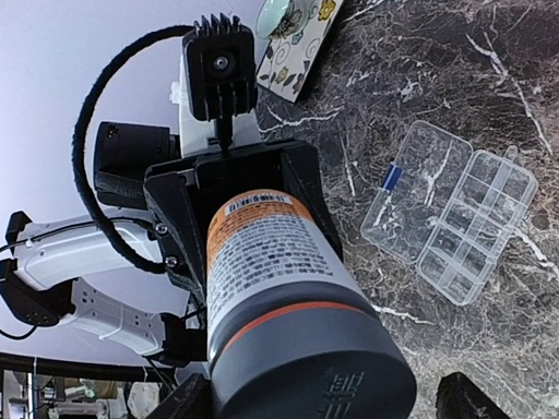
To get the open organizer box at <450, 220> more centred, should the arm rotate the camera a bit left?
No.
Would the centre of the photo get closer to the open organizer box at <450, 220> if the open organizer box at <450, 220> were nudged slightly leftward?
Yes.
